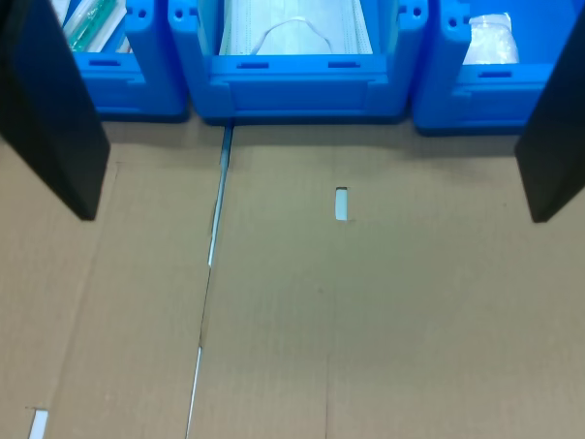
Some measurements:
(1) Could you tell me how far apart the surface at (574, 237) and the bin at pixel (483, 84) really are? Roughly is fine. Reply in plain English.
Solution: Estimated: 113 millimetres.
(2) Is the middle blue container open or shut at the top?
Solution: It is open at the top.
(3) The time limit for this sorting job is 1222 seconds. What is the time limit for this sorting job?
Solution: The time limit is 1222 seconds.
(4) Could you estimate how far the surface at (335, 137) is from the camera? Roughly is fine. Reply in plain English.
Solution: That's 434 millimetres.
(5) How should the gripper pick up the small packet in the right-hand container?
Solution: Gently, without tearing the wrapper
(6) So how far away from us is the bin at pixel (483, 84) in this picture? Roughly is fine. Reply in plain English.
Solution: Maybe 379 millimetres.
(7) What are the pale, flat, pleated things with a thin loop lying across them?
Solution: Disposable face masks
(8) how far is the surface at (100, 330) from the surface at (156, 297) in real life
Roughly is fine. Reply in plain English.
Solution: That's roughly 37 millimetres.
